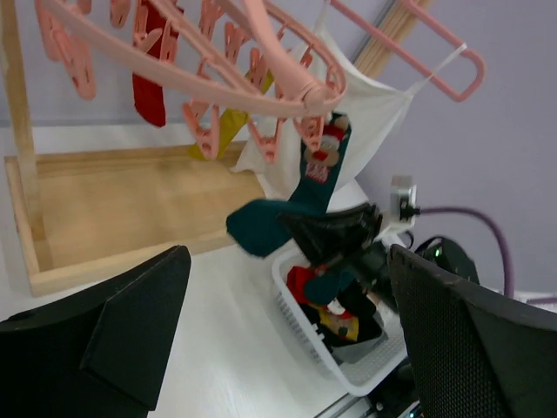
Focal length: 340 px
**Can you tell me whether the spot at <481, 138> or the spot at <224, 274> is closer to the camera? Reply in plain English.**
The spot at <224, 274> is closer to the camera.

**If I'm looking through this camera, how far away is the spot at <354, 204>? A rough figure will do. Reply in plain English.**
Depth: 0.97 meters.

**between the spot at <355, 135> and the spot at <448, 158> which is further from camera
Reply in plain English.**
The spot at <448, 158>, by depth.

**How far off is the spot at <65, 243> from whoever took this picture? A rough figure will do. Reply in plain English.**
About 0.56 meters.

**Could you estimate how far the spot at <537, 267> is from the camera? A rough figure will do. Reply in plain English.**
0.73 meters from the camera.

